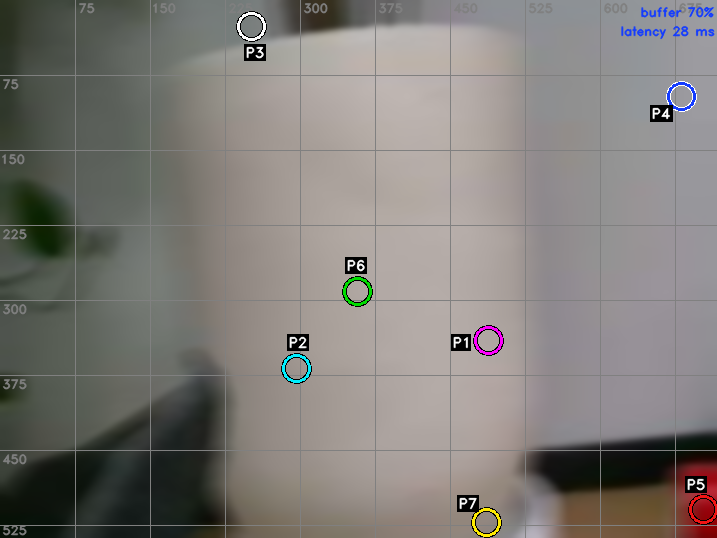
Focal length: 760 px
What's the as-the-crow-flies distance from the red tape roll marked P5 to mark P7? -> ~33.7 centimeters
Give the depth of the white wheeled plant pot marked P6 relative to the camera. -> ~70.7 centimeters
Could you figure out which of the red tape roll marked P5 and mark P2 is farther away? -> the red tape roll marked P5
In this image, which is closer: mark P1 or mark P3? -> mark P1
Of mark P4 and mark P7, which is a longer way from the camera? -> mark P4
